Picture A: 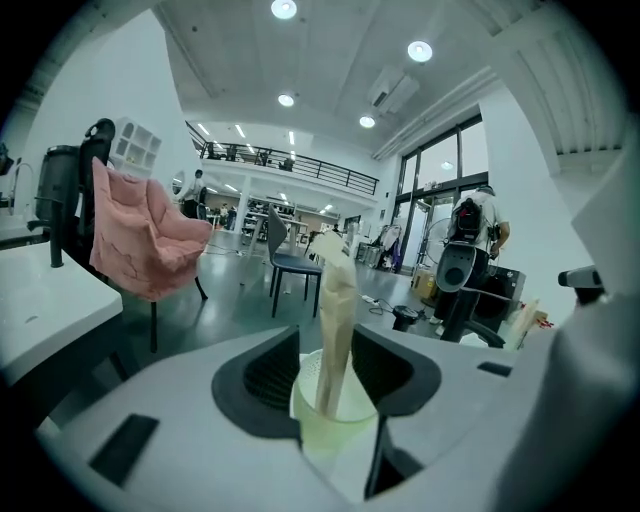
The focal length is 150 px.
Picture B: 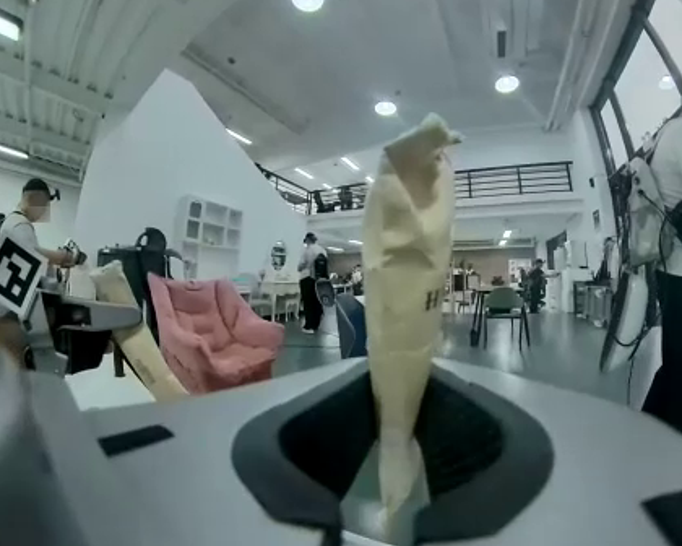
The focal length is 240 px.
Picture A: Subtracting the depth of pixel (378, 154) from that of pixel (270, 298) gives -13.7 ft.
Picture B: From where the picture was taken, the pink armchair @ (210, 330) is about 5.1 ft away.
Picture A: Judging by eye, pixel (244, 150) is 17.0 ft from the camera.
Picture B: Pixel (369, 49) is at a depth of 13.2 ft.
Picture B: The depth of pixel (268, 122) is 23.1 ft.
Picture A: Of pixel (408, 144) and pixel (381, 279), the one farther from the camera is pixel (408, 144).
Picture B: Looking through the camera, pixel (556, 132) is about 13.1 ft away.
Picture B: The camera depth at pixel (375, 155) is 25.8 ft.
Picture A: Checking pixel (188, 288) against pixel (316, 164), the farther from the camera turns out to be pixel (316, 164).
